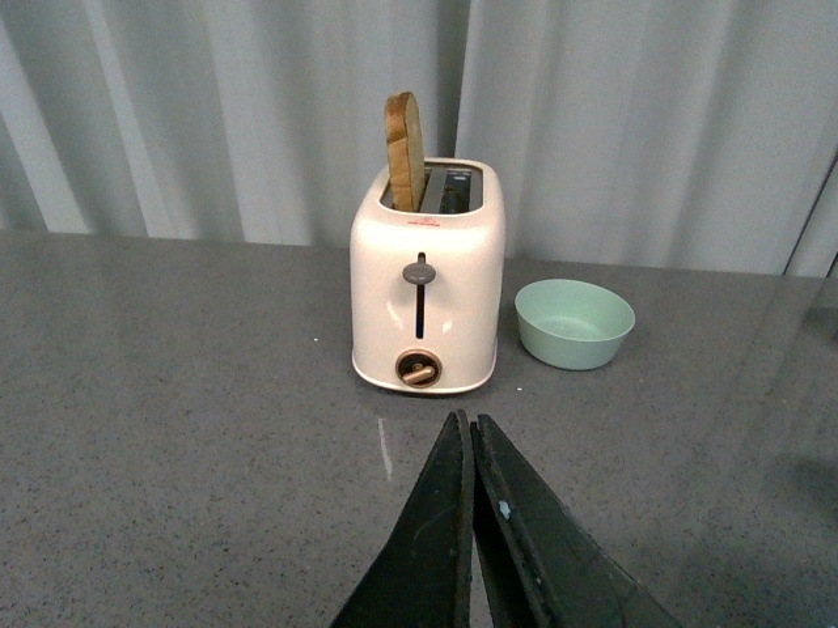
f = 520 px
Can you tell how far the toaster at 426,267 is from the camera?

38.0 cm

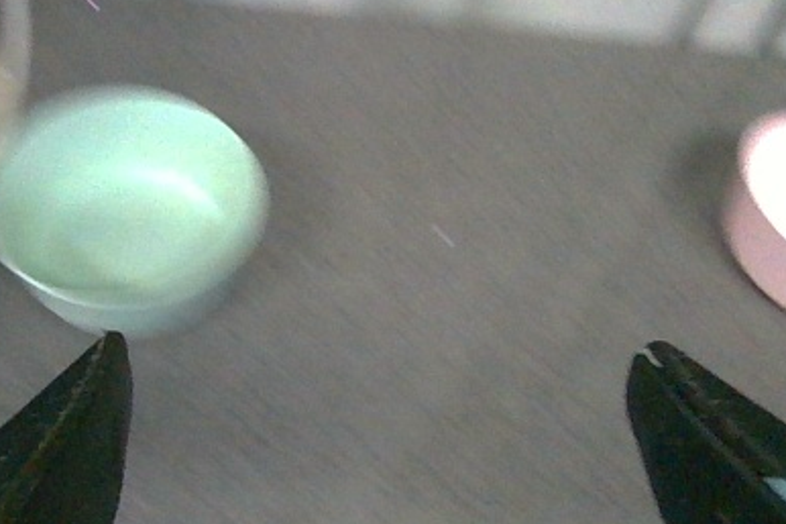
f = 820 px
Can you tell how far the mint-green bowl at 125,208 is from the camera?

41.2 cm

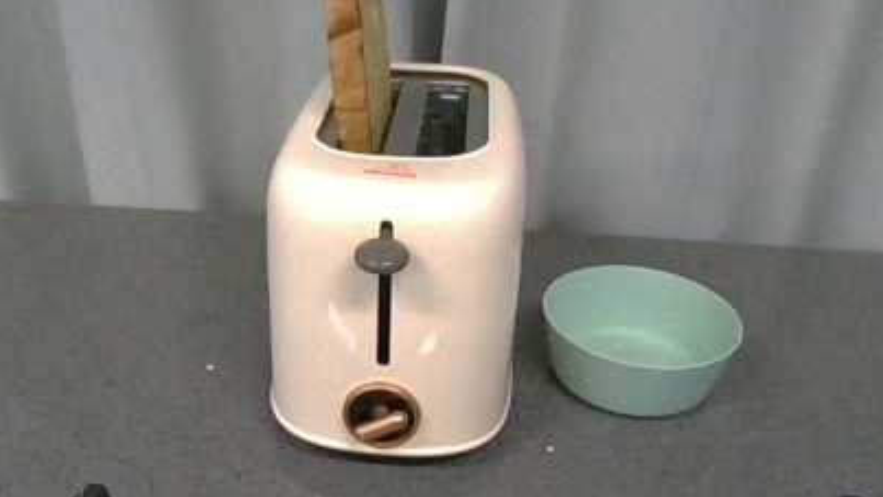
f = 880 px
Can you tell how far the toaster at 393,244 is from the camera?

38.6 cm

